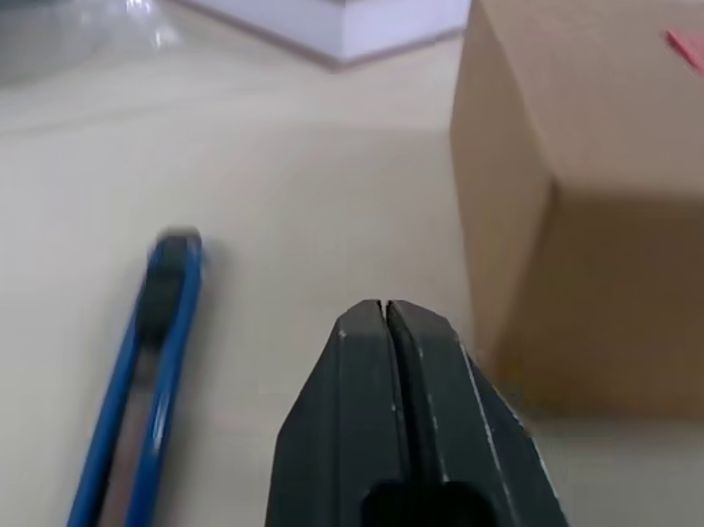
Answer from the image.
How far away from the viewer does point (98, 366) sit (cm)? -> 12.6 centimetres
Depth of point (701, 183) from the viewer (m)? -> 0.088 metres
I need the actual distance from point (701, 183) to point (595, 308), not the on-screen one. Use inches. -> 1.1 inches
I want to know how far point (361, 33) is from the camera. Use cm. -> 29.1 centimetres
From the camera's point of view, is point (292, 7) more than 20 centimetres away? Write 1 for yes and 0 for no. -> 1
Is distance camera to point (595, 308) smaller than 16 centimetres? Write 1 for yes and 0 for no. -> 1
